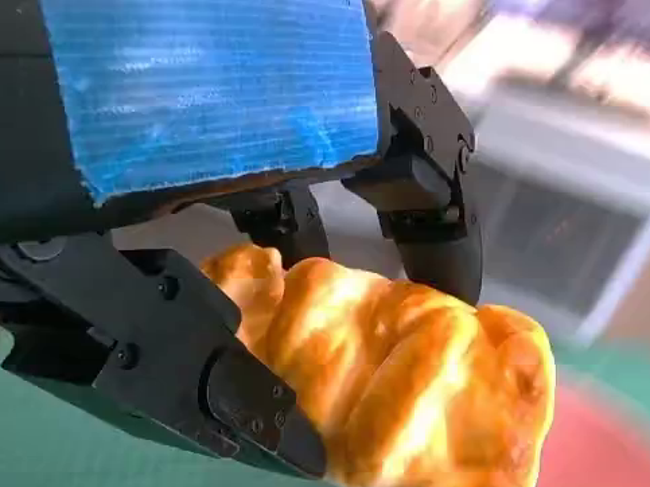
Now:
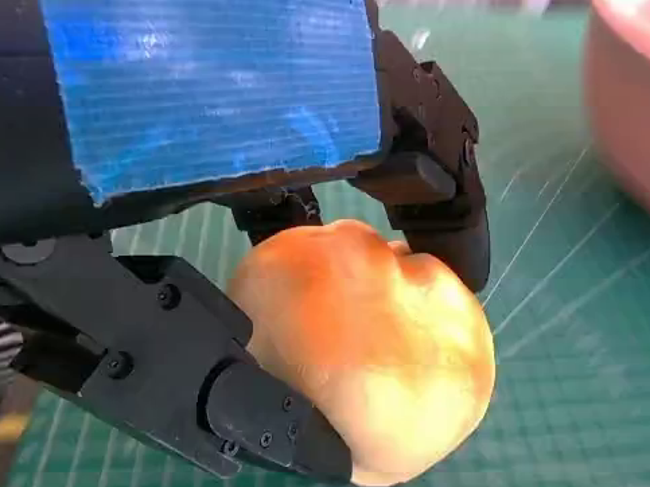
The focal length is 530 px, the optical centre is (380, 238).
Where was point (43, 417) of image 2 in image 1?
out of view
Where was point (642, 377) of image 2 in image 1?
out of view
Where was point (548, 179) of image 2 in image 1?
out of view
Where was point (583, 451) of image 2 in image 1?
out of view
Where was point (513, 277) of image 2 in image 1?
out of view
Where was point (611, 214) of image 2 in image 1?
out of view
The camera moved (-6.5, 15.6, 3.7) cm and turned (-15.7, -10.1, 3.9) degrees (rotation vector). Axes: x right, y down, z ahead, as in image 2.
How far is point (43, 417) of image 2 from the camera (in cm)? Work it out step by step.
Match in image 1: out of view, so can't triangulate
Depth by eye ≈ 17.2 cm
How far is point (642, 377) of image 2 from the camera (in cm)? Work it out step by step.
Match in image 1: out of view, so can't triangulate
Depth by eye ≈ 20.5 cm
